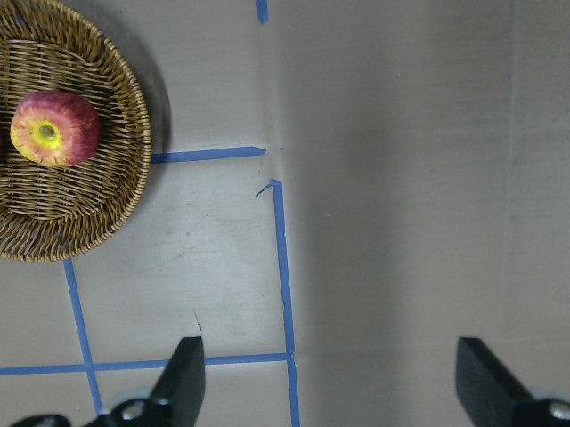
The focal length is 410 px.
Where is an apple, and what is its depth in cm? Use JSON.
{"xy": [56, 126], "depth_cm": 35.4}
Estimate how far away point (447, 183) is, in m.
0.426
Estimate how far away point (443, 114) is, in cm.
41.1
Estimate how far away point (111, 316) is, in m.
0.467
